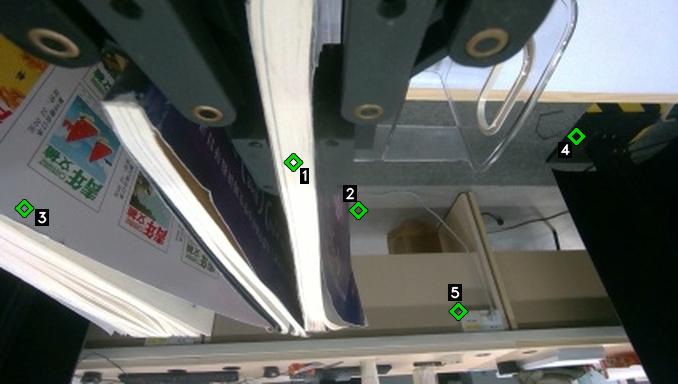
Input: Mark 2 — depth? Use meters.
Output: About 1.88 metres.
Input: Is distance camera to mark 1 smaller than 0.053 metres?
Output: Nope.
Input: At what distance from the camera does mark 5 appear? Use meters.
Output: About 1.42 metres.
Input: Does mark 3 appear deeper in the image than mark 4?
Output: Nope.
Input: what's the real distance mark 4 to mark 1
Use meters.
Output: About 1.68 metres.
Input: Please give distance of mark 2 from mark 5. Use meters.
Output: About 0.71 metres.
